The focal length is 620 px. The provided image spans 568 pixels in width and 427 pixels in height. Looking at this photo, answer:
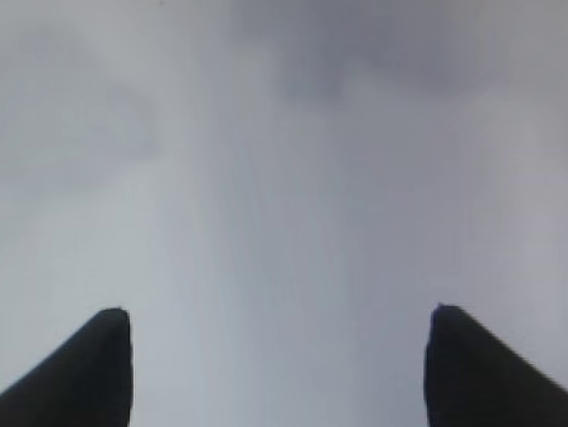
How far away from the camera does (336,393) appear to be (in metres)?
0.254

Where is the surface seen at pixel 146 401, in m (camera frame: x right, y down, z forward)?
(-0.054, 0.074, 0.248)

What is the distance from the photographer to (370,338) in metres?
0.251

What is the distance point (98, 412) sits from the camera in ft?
0.328

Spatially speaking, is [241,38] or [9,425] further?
[241,38]

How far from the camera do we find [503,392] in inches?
3.49

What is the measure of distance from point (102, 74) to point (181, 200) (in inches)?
2.17

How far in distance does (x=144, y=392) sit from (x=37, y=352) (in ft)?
0.145

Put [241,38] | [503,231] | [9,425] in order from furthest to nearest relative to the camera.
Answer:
[503,231] → [241,38] → [9,425]

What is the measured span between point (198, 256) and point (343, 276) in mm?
58

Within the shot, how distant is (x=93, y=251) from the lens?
23.6cm

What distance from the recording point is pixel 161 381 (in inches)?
9.73

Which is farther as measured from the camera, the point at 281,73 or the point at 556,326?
the point at 556,326

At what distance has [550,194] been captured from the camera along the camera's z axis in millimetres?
248

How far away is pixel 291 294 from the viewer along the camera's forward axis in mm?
246

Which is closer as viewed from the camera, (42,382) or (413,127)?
(42,382)

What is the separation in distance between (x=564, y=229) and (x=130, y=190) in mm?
171

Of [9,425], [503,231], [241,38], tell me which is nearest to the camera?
[9,425]

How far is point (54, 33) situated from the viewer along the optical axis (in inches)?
8.76

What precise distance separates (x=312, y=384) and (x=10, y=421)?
18.4 cm

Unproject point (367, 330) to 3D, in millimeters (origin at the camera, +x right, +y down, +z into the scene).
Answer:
(33, 47, 251)

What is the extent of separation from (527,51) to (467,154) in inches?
1.76

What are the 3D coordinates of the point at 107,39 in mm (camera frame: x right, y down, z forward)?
(-65, -64, 224)
